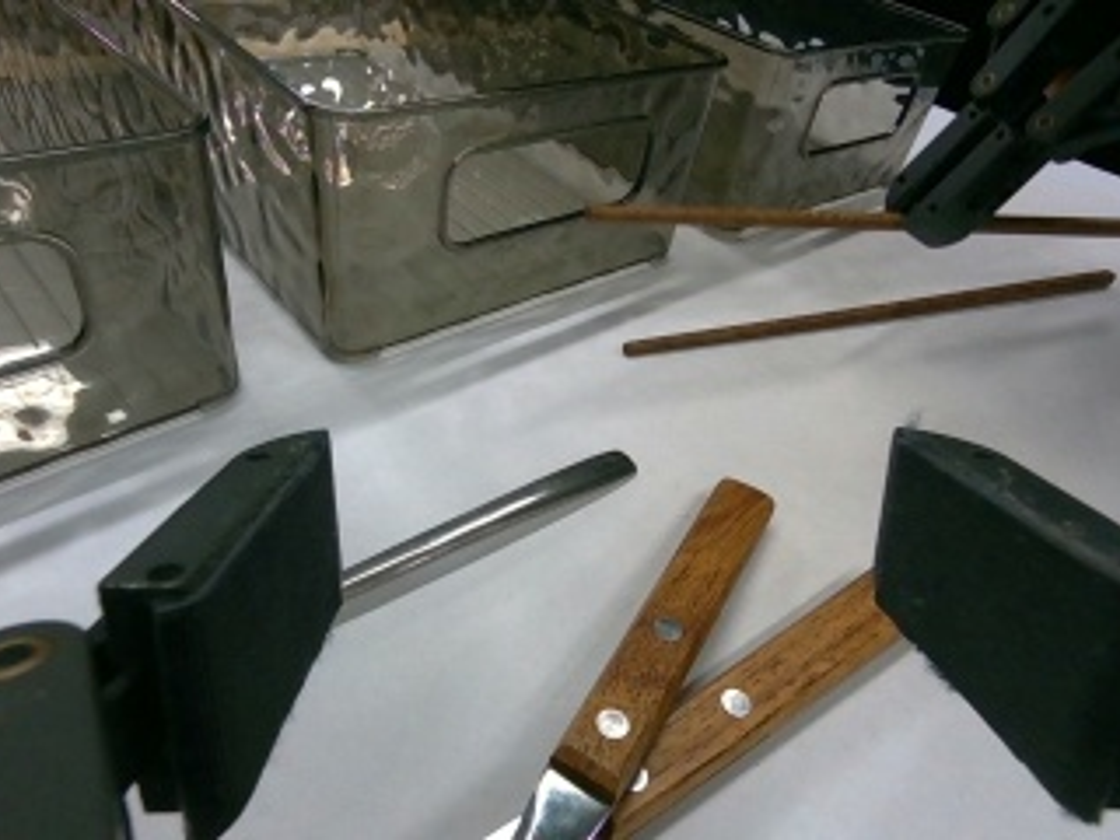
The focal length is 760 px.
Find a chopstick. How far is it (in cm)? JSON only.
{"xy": [1093, 281], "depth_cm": 34.4}
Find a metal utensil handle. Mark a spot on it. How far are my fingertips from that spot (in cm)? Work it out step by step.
Where the fingertips would meet: pixel (613, 471), depth ≈ 11.4 cm
Metal utensil handle: pixel (607, 740), depth ≈ 13.2 cm
Forward = object depth − fingertip depth = 13.2 − 11.4 = 1.8 cm
Right of the fingertips ≈ 0.0 cm
Down from the fingertips ≈ 4.8 cm
Straight-line distance = √(forward² + right² + down²) = √(1.8² + 0.0² + 4.8²) = 5.1 cm
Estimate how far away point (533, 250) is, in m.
0.250
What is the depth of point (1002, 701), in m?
0.077
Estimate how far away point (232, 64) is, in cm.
20.6
